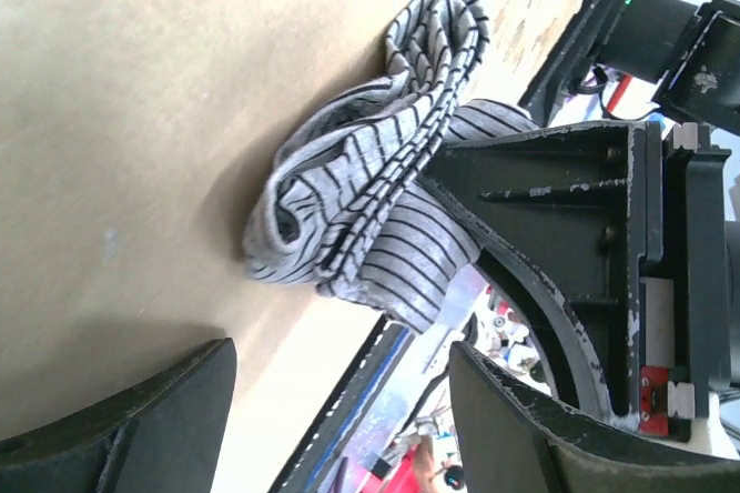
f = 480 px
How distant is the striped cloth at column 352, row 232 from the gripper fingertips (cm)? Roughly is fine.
Around 4 cm
